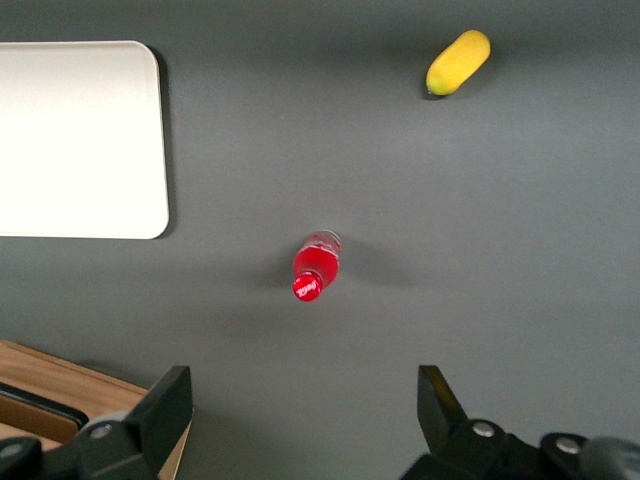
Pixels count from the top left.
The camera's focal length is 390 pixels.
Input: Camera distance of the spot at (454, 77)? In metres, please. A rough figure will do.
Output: Somewhere near 0.45 metres.
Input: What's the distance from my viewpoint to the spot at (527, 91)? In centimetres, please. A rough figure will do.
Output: Around 49 centimetres.
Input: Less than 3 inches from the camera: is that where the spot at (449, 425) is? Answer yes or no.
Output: No
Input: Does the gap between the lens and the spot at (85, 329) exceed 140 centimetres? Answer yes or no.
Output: No
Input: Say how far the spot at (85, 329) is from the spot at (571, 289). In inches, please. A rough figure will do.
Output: approx 29 inches
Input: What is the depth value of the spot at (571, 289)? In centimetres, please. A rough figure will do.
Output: Somewhere near 53 centimetres.
